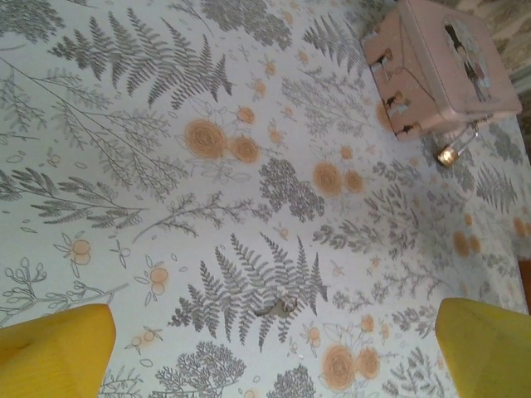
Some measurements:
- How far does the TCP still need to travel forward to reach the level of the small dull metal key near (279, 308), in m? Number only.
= 0.151
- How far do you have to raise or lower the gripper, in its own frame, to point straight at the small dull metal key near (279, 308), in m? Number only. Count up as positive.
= -0.146
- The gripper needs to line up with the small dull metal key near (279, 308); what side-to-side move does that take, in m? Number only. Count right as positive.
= +0.007
